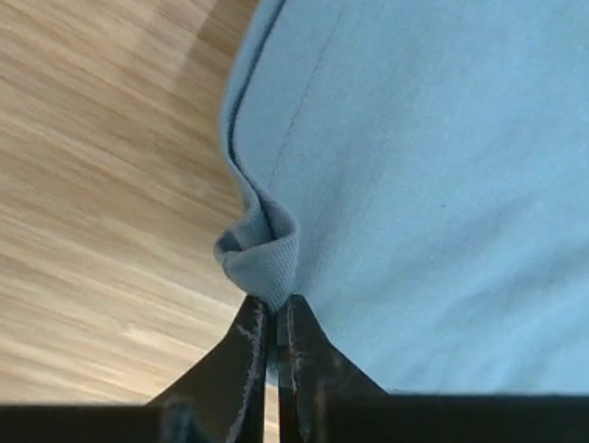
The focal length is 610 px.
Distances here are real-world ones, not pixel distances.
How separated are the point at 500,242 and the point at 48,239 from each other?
0.481 ft

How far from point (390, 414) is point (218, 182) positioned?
0.152m

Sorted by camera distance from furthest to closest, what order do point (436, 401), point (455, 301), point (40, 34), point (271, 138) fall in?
point (455, 301), point (271, 138), point (40, 34), point (436, 401)

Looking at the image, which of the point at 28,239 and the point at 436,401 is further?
the point at 28,239

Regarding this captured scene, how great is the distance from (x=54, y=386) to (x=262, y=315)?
0.096 metres

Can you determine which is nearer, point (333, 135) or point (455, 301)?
point (333, 135)

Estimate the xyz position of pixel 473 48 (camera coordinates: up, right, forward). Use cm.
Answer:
(5.3, 5.6, 18.9)

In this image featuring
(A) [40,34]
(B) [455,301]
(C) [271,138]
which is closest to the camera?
(A) [40,34]

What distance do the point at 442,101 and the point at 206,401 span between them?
0.140 metres

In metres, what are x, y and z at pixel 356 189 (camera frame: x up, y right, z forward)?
(0.010, 0.019, 0.189)

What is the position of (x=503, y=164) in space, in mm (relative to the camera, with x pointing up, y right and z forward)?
(19, 70, 204)

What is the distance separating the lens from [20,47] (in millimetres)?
153

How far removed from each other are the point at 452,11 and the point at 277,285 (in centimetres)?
9.9

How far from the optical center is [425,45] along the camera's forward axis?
184 millimetres

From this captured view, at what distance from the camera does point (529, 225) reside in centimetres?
21.3

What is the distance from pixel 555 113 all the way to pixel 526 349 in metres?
0.087

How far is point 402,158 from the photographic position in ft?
0.628

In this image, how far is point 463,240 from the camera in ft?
0.675

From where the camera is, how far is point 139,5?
0.522 ft

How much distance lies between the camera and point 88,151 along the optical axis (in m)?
0.167

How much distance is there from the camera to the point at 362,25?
17.7cm

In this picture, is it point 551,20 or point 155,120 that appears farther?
point 551,20

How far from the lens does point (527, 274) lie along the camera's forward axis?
219 mm
